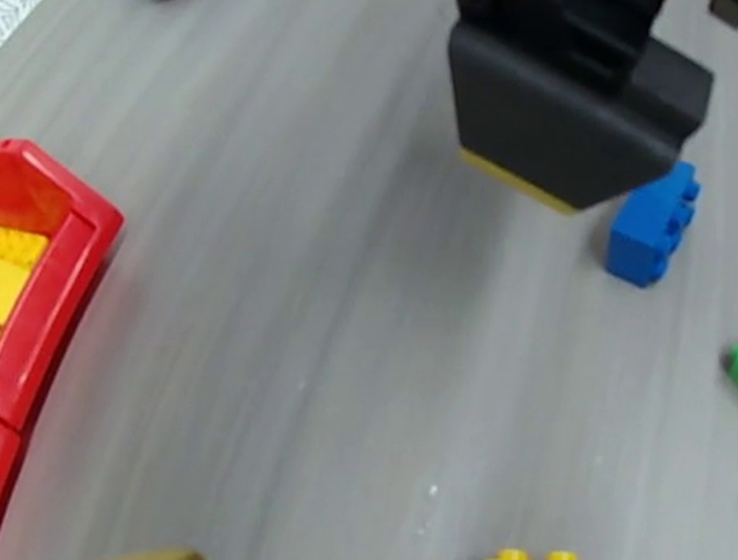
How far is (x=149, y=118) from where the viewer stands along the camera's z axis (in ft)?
1.352

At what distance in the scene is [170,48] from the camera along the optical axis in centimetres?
45.3

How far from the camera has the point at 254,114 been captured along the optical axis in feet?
1.261

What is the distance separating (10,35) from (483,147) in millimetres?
599

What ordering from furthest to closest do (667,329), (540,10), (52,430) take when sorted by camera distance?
1. (52,430)
2. (667,329)
3. (540,10)

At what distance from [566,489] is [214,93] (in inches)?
12.19

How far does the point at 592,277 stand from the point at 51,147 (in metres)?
0.365

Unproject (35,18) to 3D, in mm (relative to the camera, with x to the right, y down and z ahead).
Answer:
(-343, -249, 567)

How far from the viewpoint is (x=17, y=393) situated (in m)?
0.274

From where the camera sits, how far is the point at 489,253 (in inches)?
11.63

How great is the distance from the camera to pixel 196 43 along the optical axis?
0.448m

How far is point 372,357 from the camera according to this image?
282 mm

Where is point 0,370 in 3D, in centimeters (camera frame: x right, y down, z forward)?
(-17.2, 4.1, 27.2)

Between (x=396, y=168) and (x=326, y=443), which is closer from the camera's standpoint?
(x=326, y=443)

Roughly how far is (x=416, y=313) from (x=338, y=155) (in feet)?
0.349

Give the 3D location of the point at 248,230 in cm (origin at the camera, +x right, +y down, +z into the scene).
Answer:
(-6.1, -2.4, 33.7)

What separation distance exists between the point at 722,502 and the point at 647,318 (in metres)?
0.082

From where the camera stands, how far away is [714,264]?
0.265 m

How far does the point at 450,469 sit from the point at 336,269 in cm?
10.8

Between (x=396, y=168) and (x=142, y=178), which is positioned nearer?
(x=396, y=168)

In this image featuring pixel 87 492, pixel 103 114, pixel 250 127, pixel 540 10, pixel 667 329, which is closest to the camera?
pixel 540 10

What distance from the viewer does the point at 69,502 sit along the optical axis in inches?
10.97

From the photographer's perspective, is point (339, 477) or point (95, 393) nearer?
point (339, 477)
